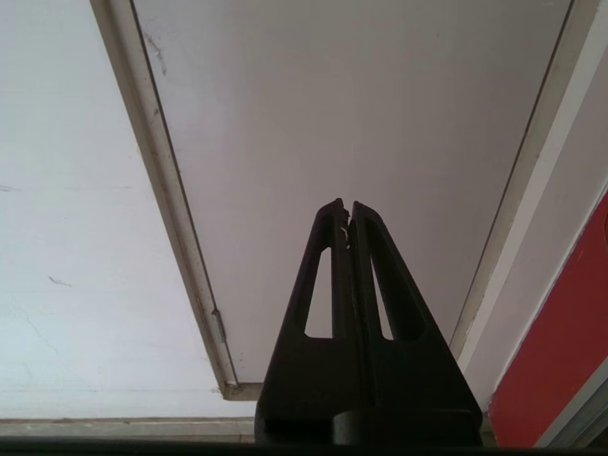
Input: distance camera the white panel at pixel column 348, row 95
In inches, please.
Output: About 21.4 in.
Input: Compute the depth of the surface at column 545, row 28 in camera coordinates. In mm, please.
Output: About 489 mm.
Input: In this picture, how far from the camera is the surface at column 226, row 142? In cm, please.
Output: About 58.9 cm.
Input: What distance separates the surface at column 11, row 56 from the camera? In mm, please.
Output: About 487 mm.
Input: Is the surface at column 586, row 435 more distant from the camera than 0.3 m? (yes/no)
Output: Yes.
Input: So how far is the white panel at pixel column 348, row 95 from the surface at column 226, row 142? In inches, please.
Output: About 7.2 in.
